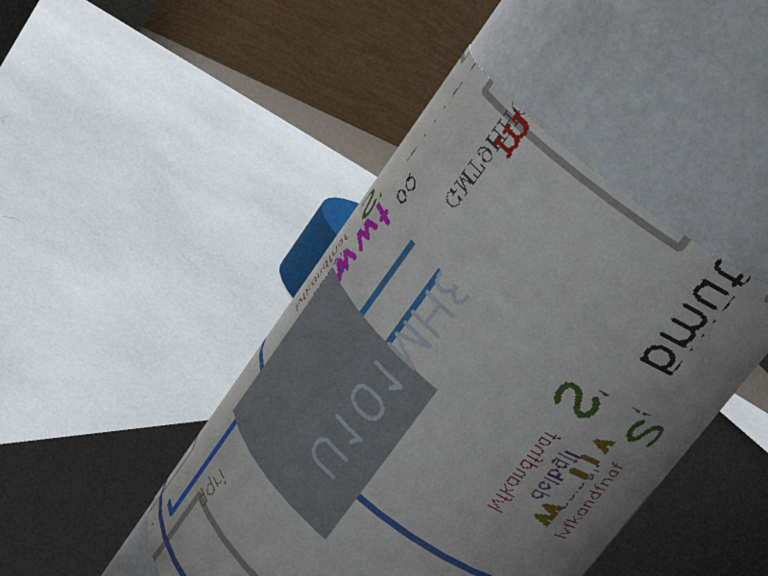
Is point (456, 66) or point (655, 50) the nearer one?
point (655, 50)
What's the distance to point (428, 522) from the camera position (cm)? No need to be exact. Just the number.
17
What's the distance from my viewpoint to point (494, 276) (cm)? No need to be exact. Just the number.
16
